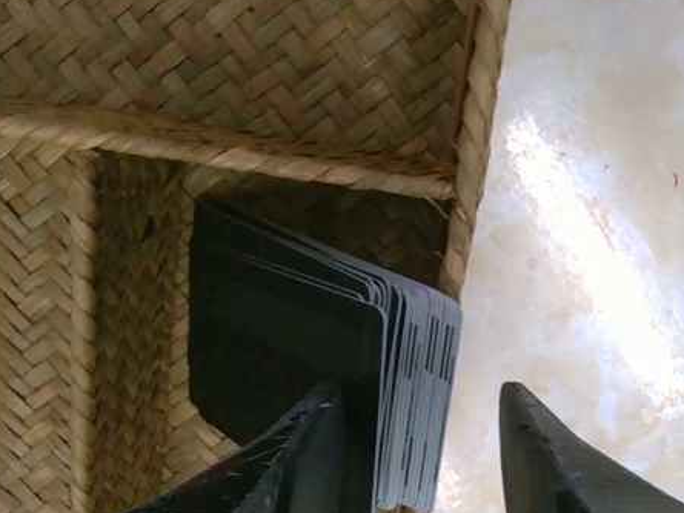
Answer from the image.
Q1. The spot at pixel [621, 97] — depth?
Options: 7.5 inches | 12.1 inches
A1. 7.5 inches

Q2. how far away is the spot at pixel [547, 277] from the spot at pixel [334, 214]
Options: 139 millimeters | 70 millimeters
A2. 70 millimeters

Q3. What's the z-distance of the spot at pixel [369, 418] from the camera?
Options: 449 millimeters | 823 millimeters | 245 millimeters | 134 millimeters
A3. 134 millimeters

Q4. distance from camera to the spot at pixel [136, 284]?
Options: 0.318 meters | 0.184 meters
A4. 0.184 meters

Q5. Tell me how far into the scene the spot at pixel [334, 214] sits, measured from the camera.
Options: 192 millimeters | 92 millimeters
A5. 192 millimeters

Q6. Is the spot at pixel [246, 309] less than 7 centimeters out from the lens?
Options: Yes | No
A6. No

